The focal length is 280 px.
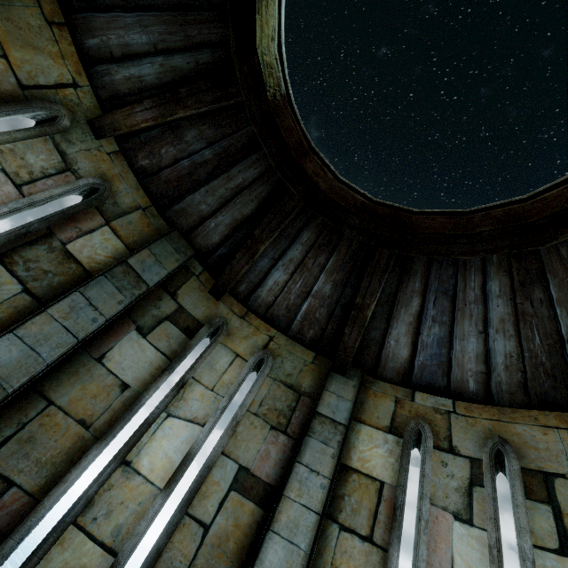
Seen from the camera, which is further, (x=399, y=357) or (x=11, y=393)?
(x=399, y=357)

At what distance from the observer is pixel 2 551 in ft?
8.15

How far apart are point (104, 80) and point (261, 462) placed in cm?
532

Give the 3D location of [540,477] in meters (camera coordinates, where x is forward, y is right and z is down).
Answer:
(3.17, 2.86, 2.15)

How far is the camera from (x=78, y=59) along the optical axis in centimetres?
362

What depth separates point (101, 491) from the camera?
3014 mm

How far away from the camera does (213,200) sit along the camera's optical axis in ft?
13.1

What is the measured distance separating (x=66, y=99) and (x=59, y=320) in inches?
109

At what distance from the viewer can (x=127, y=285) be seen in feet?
12.8

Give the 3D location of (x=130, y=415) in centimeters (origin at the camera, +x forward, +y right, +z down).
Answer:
(347, -187, 161)

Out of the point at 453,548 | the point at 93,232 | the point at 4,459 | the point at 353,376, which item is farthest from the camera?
the point at 353,376

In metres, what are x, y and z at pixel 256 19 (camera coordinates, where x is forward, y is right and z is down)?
(2.34, -0.22, -2.18)

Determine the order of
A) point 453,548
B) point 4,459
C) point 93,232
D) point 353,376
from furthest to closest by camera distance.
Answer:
point 353,376 → point 93,232 → point 453,548 → point 4,459

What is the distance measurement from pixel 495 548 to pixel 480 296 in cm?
252

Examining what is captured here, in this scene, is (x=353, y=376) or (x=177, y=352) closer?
(x=177, y=352)

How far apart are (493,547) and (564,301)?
256 centimetres

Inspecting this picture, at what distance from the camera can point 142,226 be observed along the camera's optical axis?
14.5 ft

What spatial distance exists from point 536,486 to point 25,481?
5313 mm

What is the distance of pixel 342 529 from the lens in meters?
3.22

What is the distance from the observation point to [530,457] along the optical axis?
3.35m

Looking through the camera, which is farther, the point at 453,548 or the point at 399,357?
the point at 399,357

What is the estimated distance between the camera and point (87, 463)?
10.0ft

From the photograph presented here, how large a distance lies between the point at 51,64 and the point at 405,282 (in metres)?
4.99
